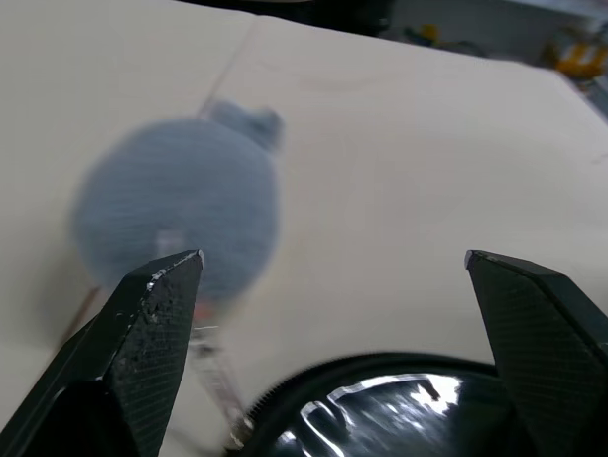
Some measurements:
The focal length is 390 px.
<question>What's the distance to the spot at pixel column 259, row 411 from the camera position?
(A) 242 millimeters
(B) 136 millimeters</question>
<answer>(B)</answer>
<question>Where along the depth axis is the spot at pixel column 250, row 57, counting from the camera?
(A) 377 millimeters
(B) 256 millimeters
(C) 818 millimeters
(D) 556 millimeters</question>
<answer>(A)</answer>
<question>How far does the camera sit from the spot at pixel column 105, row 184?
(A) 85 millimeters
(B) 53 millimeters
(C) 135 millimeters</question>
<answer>(C)</answer>
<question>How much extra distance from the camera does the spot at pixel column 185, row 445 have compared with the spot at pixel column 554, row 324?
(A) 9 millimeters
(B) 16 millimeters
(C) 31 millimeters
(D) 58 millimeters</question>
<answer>(D)</answer>
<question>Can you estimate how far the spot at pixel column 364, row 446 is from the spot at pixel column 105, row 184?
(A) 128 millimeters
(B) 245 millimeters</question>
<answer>(A)</answer>
